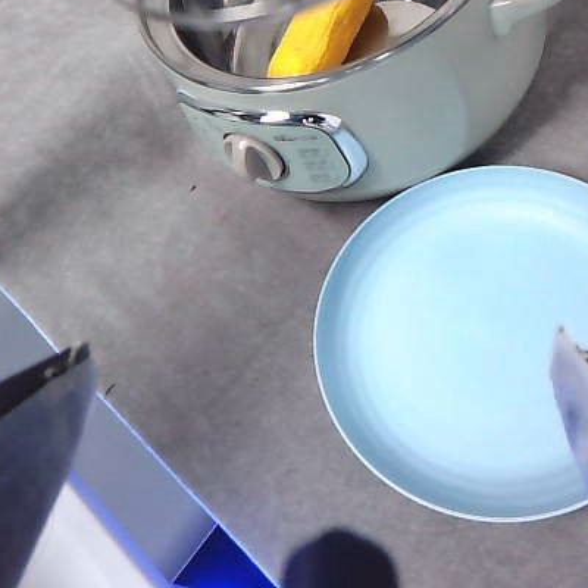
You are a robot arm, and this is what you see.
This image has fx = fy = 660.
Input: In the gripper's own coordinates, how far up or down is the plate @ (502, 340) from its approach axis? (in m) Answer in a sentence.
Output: Shift 0.119 m down.
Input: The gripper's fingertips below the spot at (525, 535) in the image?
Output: No.
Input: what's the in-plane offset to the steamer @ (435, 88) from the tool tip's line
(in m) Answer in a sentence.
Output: That's 0.058 m right and 0.016 m up.
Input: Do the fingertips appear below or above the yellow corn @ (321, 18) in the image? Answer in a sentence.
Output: The fingertips appear below the yellow corn @ (321, 18) in the image.
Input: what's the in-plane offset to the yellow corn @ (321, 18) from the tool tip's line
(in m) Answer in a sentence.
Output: That's 0.004 m left and 0.047 m up.
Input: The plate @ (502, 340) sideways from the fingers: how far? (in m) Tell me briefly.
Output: Approximately 0.098 m right.
